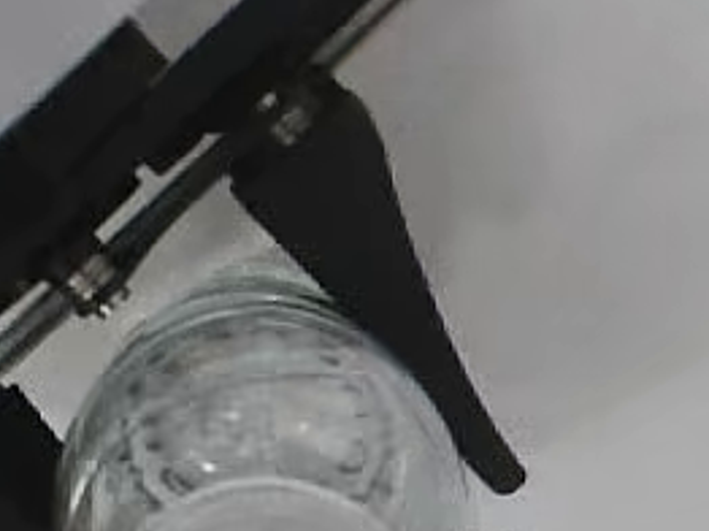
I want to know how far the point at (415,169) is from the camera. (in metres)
0.283 m.

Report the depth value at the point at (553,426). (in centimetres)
28.6 cm.

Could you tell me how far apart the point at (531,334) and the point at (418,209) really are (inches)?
1.4 in.

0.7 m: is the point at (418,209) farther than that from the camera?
No.

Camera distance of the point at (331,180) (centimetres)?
20.0 cm.

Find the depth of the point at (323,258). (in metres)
0.200 m.

